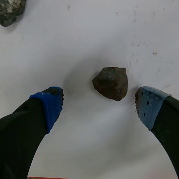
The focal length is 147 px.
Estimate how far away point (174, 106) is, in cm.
8.3
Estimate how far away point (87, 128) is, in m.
0.14
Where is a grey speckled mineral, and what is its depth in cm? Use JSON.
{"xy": [5, 9], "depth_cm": 8.3}
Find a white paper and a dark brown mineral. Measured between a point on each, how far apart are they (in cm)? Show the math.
White paper: pixel (122, 33), depth ≈ 10.0 cm
Dark brown mineral: pixel (111, 83), depth ≈ 9.9 cm
Gap in the image plane ≈ 3.5 cm
Depth gap = 10.0 - 9.9 = 0.1 cm
Total distance = sqrt(gap in the image plane^2 + depth gap^2) = sqrt(3.5^2 + 0.1^2) = 3.5 cm
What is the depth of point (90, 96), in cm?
12.2
